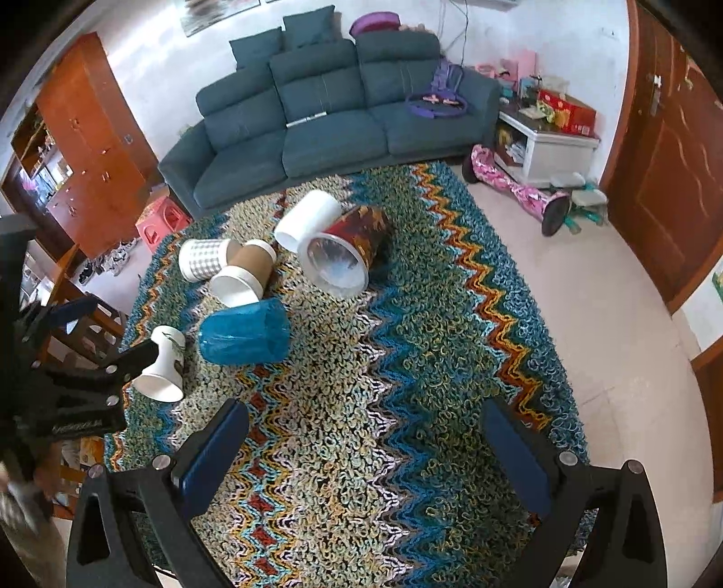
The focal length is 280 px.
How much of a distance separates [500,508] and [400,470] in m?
0.104

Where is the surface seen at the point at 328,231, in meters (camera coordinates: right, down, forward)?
(-0.040, -0.092, 0.282)

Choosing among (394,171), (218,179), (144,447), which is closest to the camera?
(144,447)

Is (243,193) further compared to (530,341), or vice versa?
(243,193)

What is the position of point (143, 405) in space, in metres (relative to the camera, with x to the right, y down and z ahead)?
(-0.320, 0.124, 0.293)

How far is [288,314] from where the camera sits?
0.335 m

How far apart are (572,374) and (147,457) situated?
1197 mm

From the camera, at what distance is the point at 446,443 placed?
0.231 meters

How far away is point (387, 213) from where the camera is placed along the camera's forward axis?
0.402 meters

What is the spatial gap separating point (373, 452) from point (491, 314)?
0.194 m

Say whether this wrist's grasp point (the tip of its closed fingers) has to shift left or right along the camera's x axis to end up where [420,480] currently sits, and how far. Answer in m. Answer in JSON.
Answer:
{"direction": "right", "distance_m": 0.048}

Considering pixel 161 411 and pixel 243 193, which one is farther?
pixel 243 193

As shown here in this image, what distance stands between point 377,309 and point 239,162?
154.0 centimetres

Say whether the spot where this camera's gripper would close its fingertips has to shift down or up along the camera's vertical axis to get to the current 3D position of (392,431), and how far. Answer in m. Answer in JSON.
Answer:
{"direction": "down", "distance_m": 0.069}

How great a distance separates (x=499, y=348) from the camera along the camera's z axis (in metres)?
0.270

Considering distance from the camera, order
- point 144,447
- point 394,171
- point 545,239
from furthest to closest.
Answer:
point 545,239, point 394,171, point 144,447

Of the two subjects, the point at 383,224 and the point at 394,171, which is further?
the point at 394,171

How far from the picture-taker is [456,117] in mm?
1165

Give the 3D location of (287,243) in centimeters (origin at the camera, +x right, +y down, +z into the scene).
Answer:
(-11.0, -10.5, 36.9)

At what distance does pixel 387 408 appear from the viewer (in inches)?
10.21

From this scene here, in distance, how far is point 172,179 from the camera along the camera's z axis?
116.1 centimetres

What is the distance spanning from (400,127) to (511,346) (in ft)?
4.533

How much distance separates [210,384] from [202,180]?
1.564 metres

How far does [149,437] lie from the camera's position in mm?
268

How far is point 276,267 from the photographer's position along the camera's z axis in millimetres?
373

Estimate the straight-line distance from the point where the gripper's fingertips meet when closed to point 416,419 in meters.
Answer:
0.141

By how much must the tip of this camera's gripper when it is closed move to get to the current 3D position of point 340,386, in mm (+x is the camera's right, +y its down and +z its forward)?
(-27, 31, 147)
